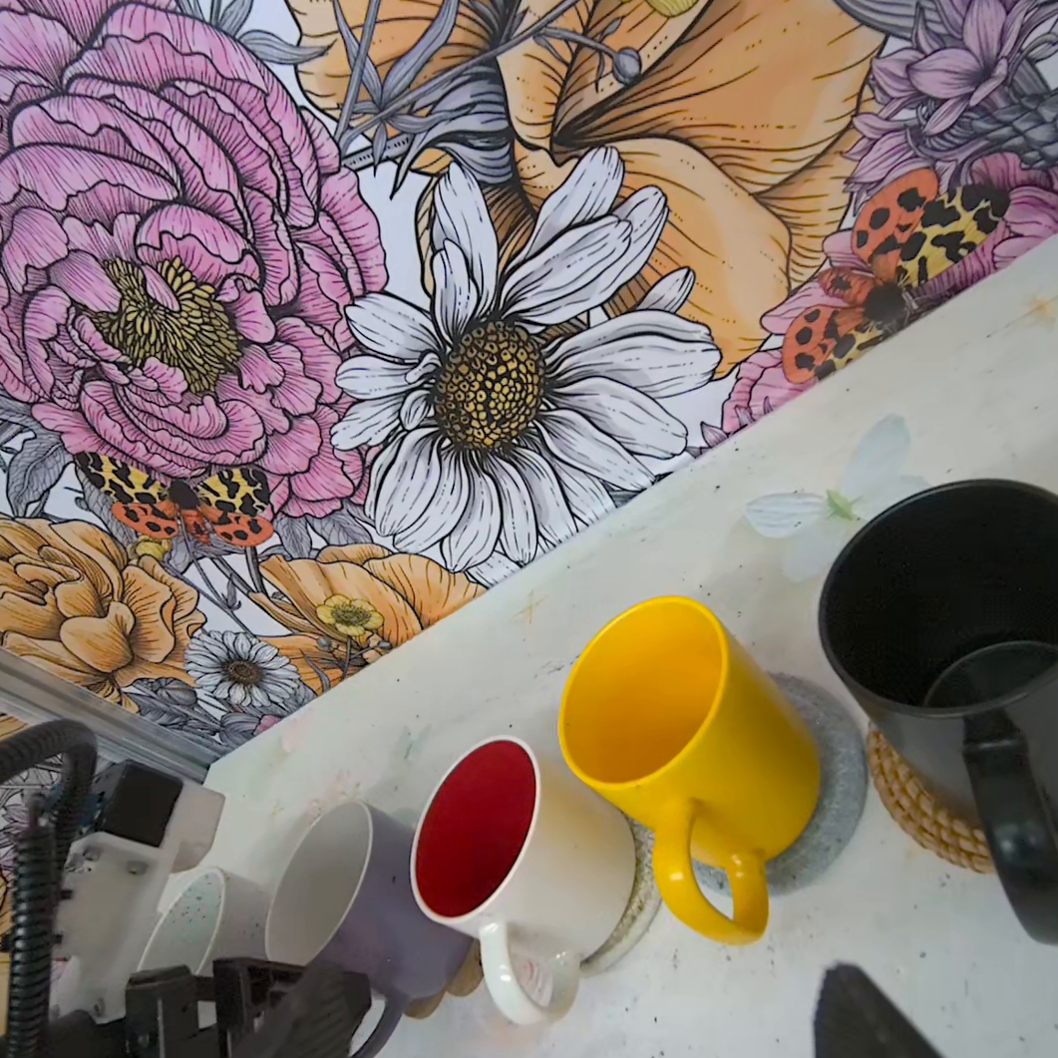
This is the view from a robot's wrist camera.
Query: Quick one: is the yellow mug at (695, 746) under 4.8 inches wide?
Result: yep
Query: Length of the straight line joining the yellow mug at (695, 746) and the black mug at (974, 642)? Reply in plain English.
Result: distance from the yellow mug at (695, 746) to the black mug at (974, 642) is roughly 5.1 inches
Query: The yellow mug at (695, 746) and the black mug at (974, 642): which one is nearer to the camera? Reply in plain English.
Result: Comparing the yellow mug at (695, 746) and the black mug at (974, 642), the smaller distance from the camera belongs to the yellow mug.
